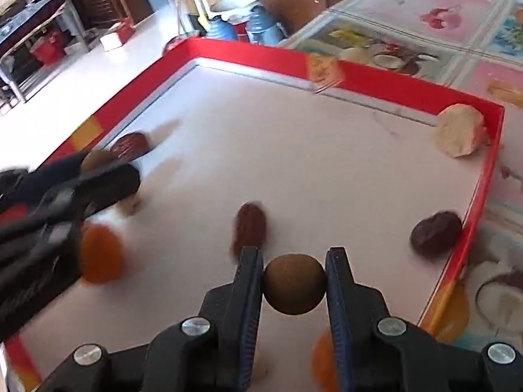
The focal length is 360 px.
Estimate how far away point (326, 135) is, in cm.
22.0
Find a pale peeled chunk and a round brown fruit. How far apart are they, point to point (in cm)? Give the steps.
Pale peeled chunk: at (459, 133), depth ≈ 18.3 cm
Round brown fruit: at (295, 279), depth ≈ 10.8 cm
Offset in the image plane ≈ 10.4 cm
Depth offset = 18.3 - 10.8 = 7.5 cm
Straight-line distance = sqrt(offset in the image plane^2 + depth offset^2) = sqrt(10.4^2 + 7.5^2) = 12.8 cm
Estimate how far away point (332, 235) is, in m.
0.172
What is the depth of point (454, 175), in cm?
18.2
